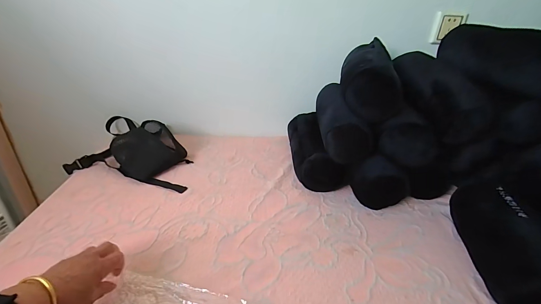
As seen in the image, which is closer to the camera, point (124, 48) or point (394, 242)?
point (394, 242)

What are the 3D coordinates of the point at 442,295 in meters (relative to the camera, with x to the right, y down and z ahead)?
(0.280, 0.234, 0.453)

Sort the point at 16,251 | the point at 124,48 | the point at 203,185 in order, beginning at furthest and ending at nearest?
1. the point at 124,48
2. the point at 203,185
3. the point at 16,251

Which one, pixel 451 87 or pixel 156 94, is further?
pixel 156 94

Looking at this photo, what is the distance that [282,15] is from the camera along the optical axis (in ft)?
3.43

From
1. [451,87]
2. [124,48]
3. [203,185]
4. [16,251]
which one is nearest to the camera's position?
[16,251]

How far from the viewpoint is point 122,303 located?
0.41 meters

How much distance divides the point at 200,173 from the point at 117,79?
0.61 meters

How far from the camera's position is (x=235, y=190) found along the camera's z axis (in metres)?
0.67

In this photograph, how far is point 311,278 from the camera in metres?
0.47

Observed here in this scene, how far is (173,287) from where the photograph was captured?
0.44 metres

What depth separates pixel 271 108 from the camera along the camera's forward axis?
116.6 centimetres

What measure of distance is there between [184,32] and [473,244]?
1072 mm

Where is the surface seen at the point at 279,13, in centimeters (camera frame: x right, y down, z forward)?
(3.5, -52.0, 104.5)

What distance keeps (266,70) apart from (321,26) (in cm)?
26.6

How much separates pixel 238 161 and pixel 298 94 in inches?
18.28

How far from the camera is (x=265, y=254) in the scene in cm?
51.1

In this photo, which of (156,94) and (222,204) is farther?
(156,94)

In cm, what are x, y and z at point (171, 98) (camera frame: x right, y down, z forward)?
(-40.3, -21.9, 113.1)

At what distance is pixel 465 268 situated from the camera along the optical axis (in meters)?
0.49

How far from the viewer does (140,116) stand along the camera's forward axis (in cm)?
111.6

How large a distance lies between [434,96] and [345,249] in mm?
361

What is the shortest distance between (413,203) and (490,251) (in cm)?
22.0
